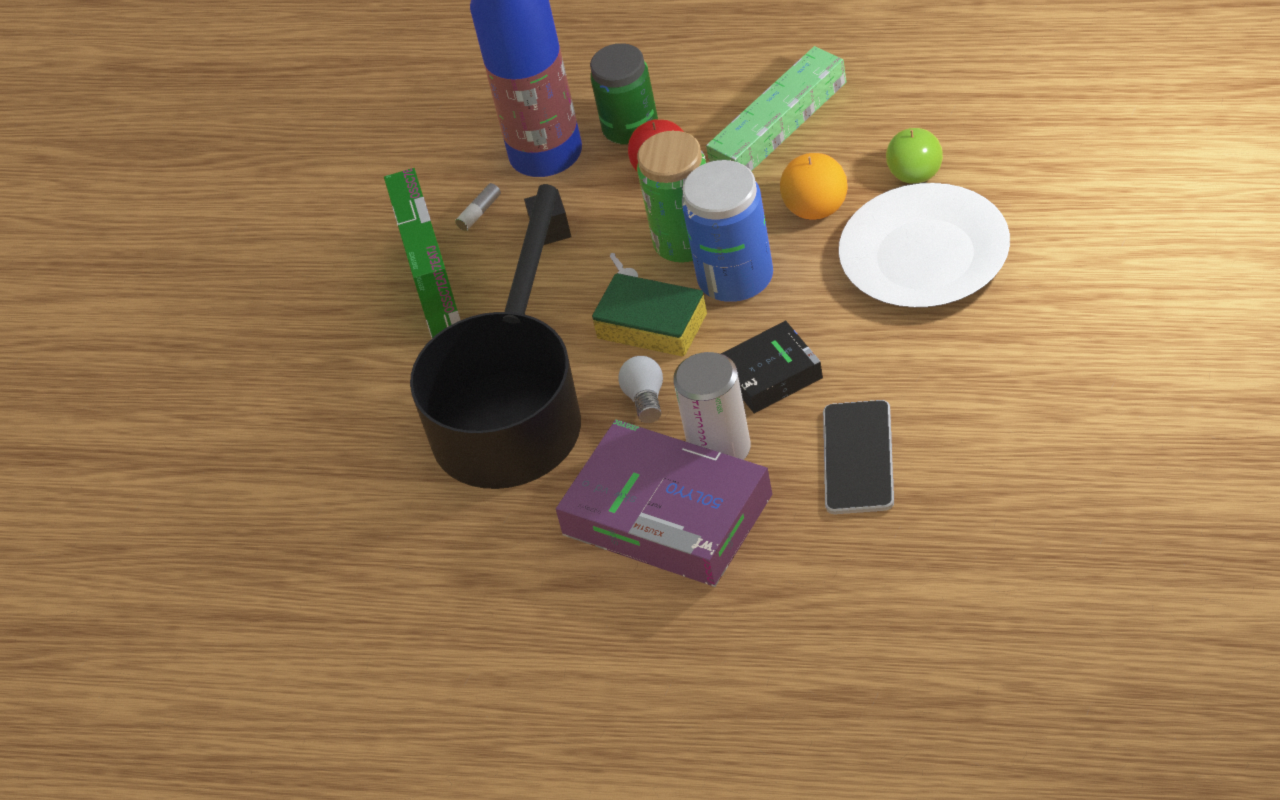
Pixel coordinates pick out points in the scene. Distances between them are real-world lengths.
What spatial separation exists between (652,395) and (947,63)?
2.001 ft

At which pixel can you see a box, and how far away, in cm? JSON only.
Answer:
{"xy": [422, 250], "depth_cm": 314.8}

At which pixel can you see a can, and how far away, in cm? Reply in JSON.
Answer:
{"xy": [712, 404], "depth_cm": 292.7}

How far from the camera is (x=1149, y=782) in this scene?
2.685 meters

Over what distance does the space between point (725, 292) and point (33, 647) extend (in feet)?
2.729

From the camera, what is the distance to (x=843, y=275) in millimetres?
3169

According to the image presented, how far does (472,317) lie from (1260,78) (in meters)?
0.948

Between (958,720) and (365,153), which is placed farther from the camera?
(365,153)

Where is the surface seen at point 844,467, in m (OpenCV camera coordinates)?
(0.212, 0.070, 2.979)

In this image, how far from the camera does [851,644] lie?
9.317 feet

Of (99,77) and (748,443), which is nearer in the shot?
(748,443)

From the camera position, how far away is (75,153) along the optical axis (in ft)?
11.469

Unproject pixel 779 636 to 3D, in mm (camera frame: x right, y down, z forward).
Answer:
(139, 235, 2860)

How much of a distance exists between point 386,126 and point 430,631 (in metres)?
0.767

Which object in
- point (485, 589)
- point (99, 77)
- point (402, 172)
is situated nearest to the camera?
point (485, 589)

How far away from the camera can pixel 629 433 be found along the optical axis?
3.004 meters

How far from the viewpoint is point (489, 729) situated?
2839mm

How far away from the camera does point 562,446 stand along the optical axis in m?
3.040

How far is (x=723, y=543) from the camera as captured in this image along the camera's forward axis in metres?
2.898
